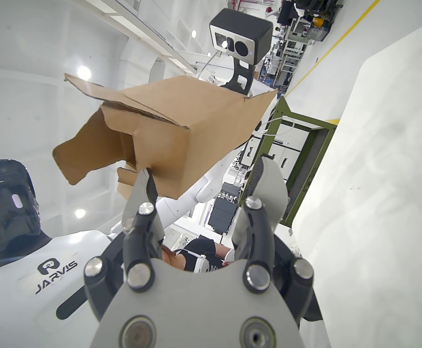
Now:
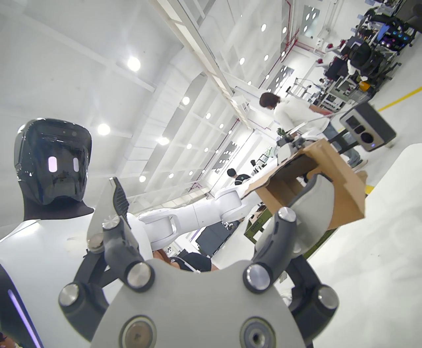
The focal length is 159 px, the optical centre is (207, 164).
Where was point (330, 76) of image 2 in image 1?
[283, 22]
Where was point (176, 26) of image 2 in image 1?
[113, 19]
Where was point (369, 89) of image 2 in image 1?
[324, 23]
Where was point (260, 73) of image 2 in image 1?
hidden
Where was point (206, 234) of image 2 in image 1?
[215, 214]
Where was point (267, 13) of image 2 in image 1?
out of view
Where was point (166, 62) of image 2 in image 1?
[116, 60]
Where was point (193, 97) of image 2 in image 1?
hidden
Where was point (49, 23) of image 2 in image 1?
out of view
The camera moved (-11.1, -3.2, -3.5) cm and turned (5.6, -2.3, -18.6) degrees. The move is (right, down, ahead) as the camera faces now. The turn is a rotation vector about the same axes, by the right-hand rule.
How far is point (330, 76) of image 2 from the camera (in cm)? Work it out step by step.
In image 1: (283, 22)
Lens distortion: too large to triangulate
Depth by eye ≈ 263.5 cm
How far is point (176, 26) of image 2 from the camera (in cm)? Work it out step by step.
In image 1: (113, 19)
Lens distortion: too large to triangulate
Depth by eye ≈ 329.8 cm
